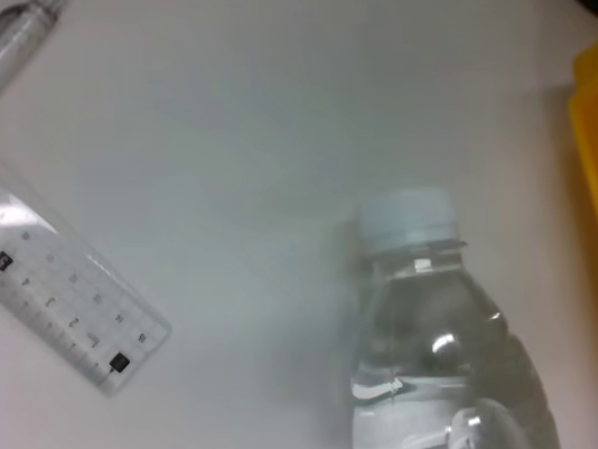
Q1. Does the photo show a ruler? Return a boolean.
A1. true

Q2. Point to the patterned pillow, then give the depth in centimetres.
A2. No patterned pillow in view, so I can't say.

Q3. Is it the spot at (209, 36) or the bottle near (447, 382) that's farther from the camera? Use a full sentence.
A3. Of the spot at (209, 36) and the bottle near (447, 382), the one farther from the camera is the spot at (209, 36).

